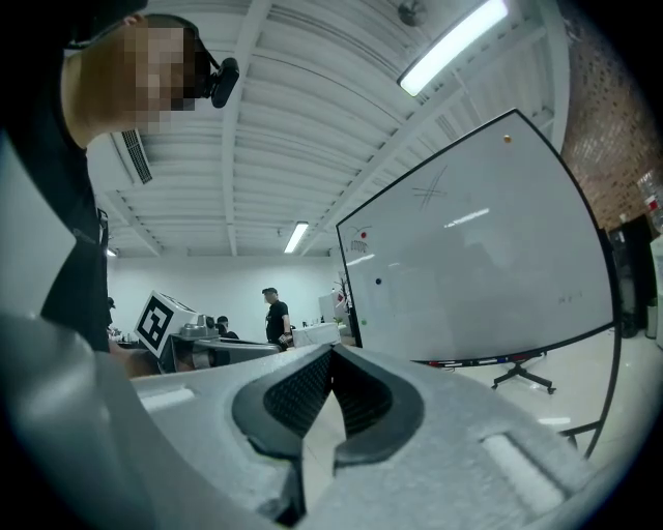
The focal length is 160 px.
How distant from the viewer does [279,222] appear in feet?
9.685

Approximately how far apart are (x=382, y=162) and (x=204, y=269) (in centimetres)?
408.7

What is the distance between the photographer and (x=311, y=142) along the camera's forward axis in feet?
4.946

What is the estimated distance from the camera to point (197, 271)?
116.21 inches

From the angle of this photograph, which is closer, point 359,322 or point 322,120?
point 359,322

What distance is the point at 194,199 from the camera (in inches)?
70.46

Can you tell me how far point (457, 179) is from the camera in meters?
0.502

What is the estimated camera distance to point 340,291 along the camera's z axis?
3732 mm

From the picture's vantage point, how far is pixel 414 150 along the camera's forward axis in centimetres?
174.2

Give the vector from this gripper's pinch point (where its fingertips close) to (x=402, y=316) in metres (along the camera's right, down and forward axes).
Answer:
(0.339, 0.188, 0.586)

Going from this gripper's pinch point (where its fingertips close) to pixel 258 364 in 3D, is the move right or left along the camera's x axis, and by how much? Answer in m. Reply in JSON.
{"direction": "left", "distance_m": 0.033}

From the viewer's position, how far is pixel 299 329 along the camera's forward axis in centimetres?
153.0

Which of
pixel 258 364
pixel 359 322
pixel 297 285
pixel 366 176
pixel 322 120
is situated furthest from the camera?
pixel 297 285

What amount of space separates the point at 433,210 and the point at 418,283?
32.6 centimetres

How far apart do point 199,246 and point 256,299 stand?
1.846m

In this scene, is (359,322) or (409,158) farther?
(409,158)

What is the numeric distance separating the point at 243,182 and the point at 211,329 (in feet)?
7.560

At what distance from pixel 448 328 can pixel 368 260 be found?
1.696 ft

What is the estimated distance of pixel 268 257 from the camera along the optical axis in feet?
12.664

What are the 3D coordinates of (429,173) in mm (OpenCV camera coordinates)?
(445, -426, 595)

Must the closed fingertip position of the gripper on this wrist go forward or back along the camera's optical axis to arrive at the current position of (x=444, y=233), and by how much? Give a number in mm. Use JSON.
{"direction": "forward", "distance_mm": 453}

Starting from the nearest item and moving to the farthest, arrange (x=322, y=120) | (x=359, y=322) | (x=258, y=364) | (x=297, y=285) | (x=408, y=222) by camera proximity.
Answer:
(x=258, y=364) < (x=408, y=222) < (x=359, y=322) < (x=322, y=120) < (x=297, y=285)

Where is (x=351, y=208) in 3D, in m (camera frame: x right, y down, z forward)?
(0.373, -1.118, 2.949)

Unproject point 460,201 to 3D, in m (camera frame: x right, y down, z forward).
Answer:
(0.513, -0.259, 0.502)

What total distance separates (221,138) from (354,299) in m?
2.036

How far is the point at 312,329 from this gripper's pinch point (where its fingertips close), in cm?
155.2
